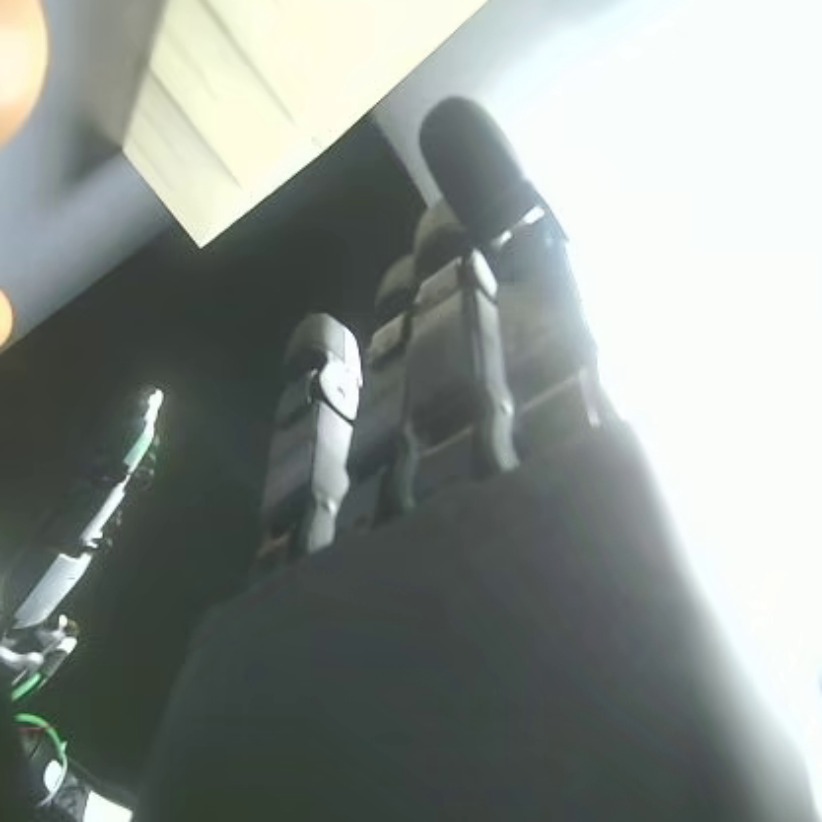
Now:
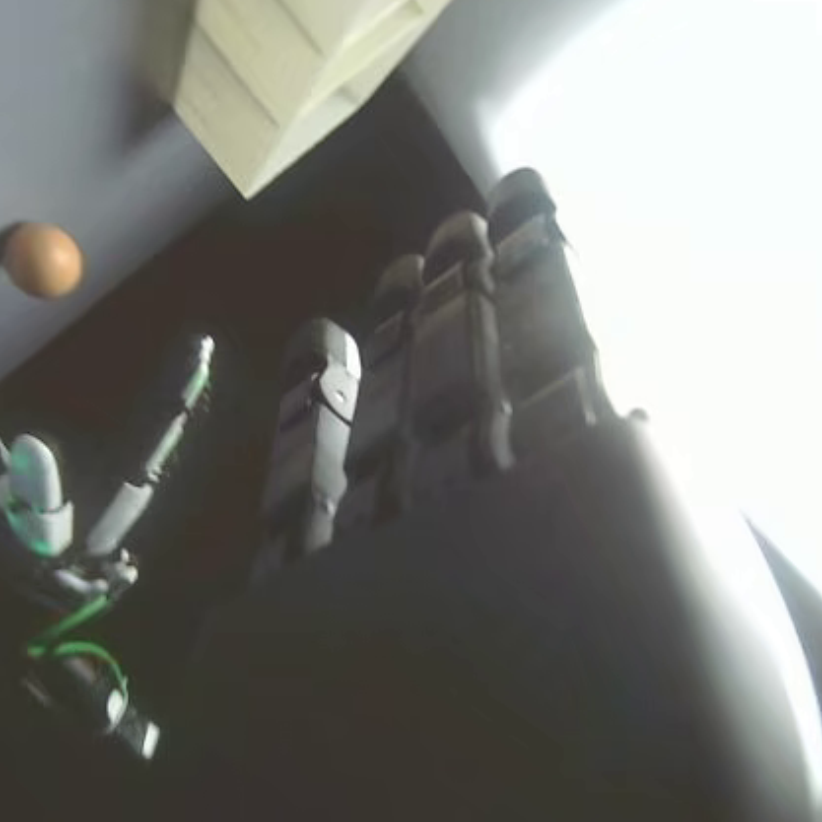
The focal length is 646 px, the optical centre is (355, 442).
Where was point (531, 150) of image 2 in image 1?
hidden
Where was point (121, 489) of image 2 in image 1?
[54, 561]
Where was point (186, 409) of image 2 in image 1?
[129, 473]
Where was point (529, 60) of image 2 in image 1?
[498, 105]
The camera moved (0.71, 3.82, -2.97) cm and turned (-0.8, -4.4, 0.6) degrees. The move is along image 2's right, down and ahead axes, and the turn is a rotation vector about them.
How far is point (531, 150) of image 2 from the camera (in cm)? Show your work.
Match in image 1: hidden, so can't triangulate
Depth ≈ 60.8 cm
